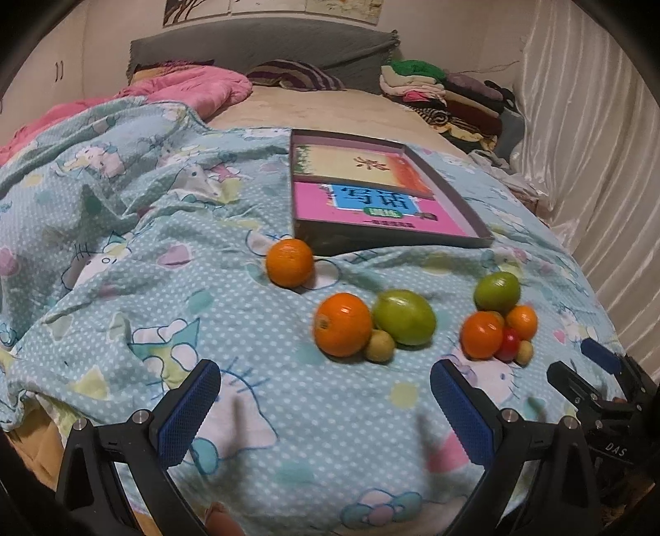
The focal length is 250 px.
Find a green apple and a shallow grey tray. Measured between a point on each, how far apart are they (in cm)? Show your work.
Green apple: pixel (404, 316), depth: about 17.0 cm
Shallow grey tray: pixel (383, 237), depth: about 21.4 cm
Gap across the image: about 6.4 cm
Depth gap = 21.4 - 17.0 = 4.4 cm
Straight-line distance = sqrt(gap across the image^2 + depth gap^2) = sqrt(6.4^2 + 4.4^2) = 7.8 cm
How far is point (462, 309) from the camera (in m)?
0.211
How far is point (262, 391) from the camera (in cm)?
13.2
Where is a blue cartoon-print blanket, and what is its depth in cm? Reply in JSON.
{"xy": [206, 297], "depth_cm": 16.1}
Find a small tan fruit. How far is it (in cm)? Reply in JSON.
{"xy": [380, 345], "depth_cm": 16.4}
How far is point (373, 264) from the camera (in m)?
0.215
